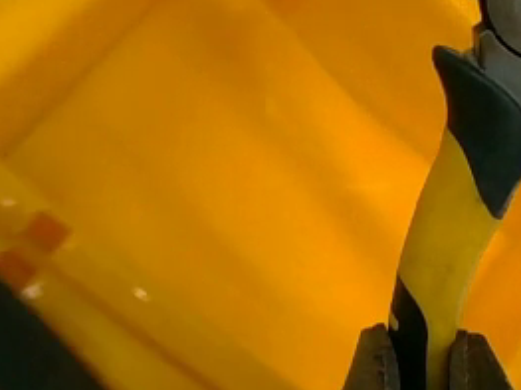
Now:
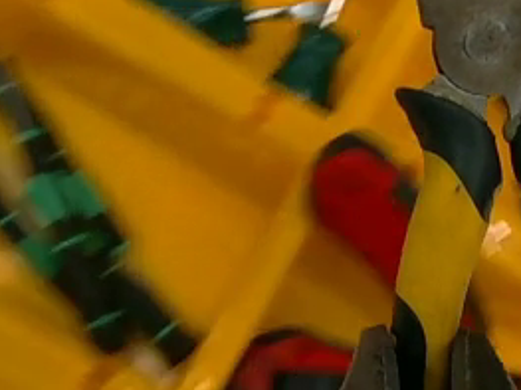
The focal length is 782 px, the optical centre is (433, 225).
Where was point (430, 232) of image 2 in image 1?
moved
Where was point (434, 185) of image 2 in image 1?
moved
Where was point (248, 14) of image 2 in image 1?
out of view
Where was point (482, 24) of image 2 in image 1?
moved
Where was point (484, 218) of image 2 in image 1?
moved
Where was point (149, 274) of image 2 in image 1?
out of view
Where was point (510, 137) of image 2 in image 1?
moved
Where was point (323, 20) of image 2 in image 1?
out of view
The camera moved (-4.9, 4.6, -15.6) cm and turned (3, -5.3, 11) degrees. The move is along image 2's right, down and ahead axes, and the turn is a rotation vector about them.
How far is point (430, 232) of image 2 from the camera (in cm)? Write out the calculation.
In image 1: it moved, so can't triangulate
Depth by eye ~ 13.7 cm
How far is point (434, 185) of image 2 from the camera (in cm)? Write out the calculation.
In image 1: it moved, so can't triangulate
Depth by eye ~ 13.7 cm
